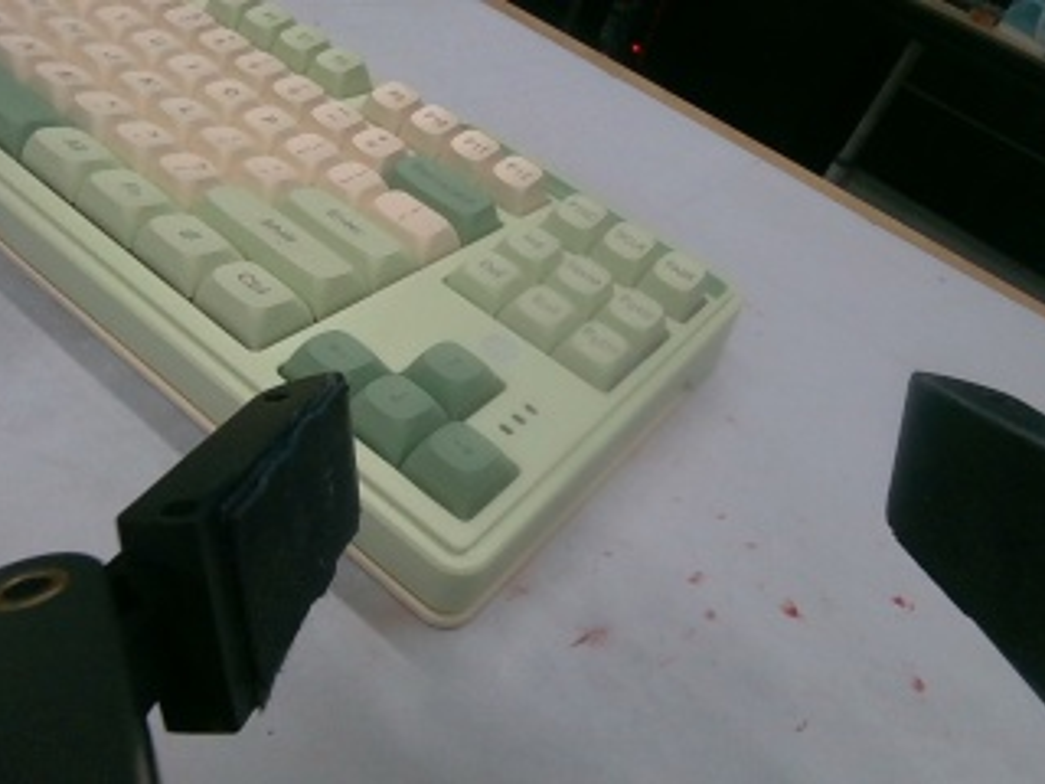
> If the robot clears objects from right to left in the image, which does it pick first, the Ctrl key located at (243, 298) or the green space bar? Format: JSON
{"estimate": "the Ctrl key"}
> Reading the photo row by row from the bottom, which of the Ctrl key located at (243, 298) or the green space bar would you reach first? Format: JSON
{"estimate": "the Ctrl key"}
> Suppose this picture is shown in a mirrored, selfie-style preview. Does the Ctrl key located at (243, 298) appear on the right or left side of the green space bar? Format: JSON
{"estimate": "left"}
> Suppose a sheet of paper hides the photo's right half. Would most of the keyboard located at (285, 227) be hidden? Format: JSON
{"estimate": "no"}
